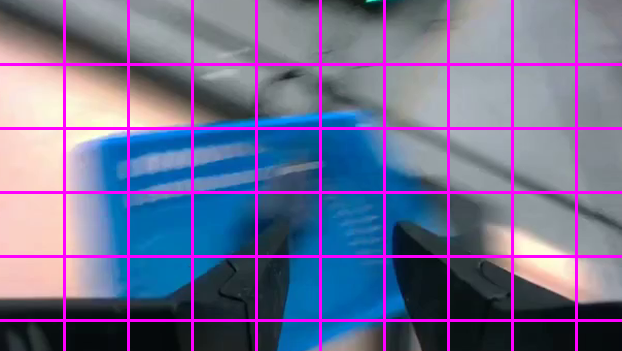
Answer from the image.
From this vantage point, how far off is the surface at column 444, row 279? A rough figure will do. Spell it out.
Seven centimetres.
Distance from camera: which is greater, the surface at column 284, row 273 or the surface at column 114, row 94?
The surface at column 114, row 94.
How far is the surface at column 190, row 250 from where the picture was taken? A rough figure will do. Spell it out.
Nineteen centimetres.
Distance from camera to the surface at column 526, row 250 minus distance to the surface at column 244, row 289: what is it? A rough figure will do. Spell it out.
Twenty-two centimetres.
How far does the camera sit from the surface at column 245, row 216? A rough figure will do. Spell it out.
Twenty centimetres.
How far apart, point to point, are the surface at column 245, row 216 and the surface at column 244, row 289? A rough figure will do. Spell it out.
Fifteen centimetres.
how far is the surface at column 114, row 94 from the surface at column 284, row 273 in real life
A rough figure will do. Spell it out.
Twenty-one centimetres.
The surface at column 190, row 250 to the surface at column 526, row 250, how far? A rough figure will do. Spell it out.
Twenty-seven centimetres.
